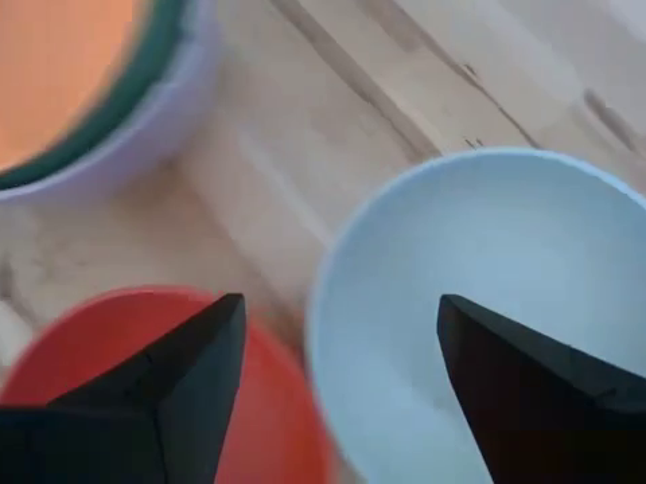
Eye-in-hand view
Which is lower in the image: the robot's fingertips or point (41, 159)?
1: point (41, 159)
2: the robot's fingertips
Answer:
2: the robot's fingertips
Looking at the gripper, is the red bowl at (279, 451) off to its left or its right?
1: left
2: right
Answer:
1: left
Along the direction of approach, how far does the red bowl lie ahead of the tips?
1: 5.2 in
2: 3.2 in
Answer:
2: 3.2 in
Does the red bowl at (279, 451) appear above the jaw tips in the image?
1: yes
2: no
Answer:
2: no
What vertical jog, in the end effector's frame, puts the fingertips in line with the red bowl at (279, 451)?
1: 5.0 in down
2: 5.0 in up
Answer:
1: 5.0 in down
